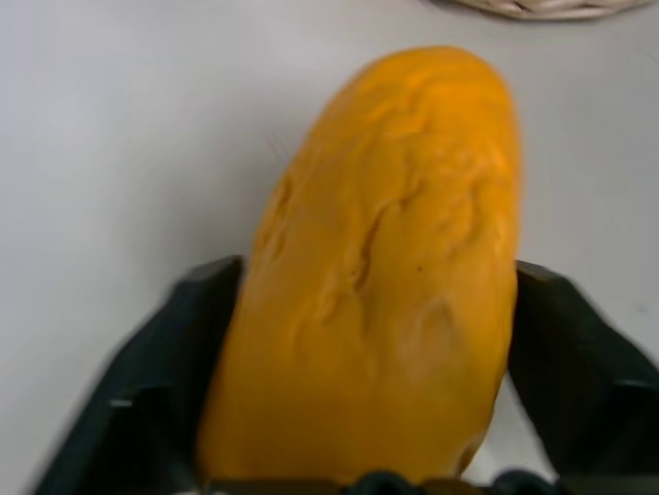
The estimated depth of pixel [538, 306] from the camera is 7.2 centimeters.
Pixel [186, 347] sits 6.6 centimeters from the camera.
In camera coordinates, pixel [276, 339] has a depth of 6.3 centimeters.
